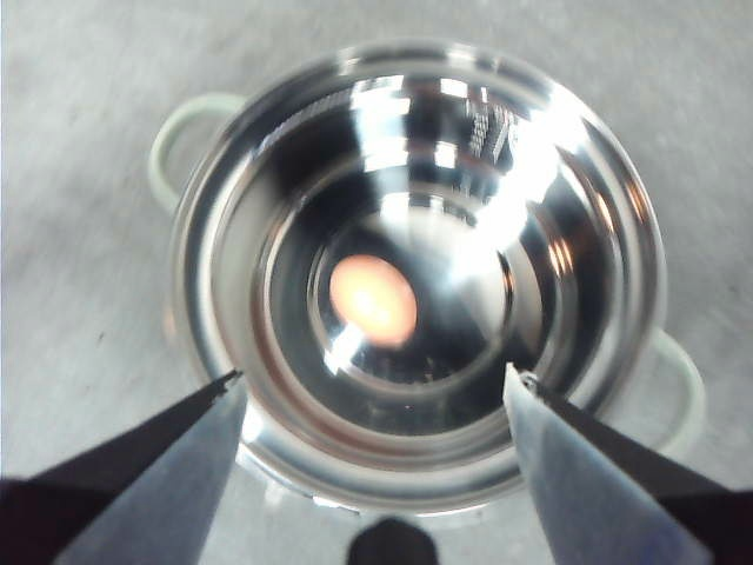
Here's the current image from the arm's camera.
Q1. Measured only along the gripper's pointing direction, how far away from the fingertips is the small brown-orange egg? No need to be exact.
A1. The along-axis distance from the fingertips to the small brown-orange egg works out to 20 centimeters.

